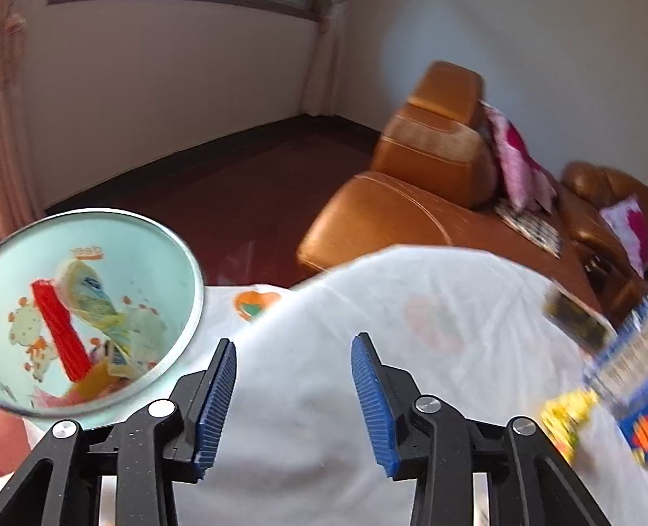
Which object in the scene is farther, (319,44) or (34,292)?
(319,44)

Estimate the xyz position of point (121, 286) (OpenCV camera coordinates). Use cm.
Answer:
(-22.6, 2.7, 32.8)

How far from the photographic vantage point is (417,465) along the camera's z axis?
65mm

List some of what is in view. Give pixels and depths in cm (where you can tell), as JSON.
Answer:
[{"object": "counter", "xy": [322, 448], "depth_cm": 16.6}, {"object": "orange leather sofa", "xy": [404, 198], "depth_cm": 96.6}, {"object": "yellow wrapper", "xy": [566, 415]}, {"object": "blue-and-white packet", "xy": [642, 355]}]

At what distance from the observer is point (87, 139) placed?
0.97 m

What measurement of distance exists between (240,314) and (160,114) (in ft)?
3.95

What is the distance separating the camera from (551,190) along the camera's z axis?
169.9 cm

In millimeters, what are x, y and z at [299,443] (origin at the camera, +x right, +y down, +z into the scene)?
(-11, 98, 163)

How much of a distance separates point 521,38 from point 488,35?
0.26 meters

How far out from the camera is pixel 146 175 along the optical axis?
4.432ft

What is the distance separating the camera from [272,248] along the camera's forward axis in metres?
1.33

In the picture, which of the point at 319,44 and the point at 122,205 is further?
the point at 319,44

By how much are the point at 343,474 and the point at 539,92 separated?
8.919 ft

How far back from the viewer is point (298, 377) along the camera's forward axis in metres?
0.19

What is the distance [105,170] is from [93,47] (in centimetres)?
53.1

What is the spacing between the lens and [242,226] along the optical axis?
54.68 inches

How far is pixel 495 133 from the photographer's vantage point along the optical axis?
121.7cm

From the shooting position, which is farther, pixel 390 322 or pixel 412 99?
pixel 412 99
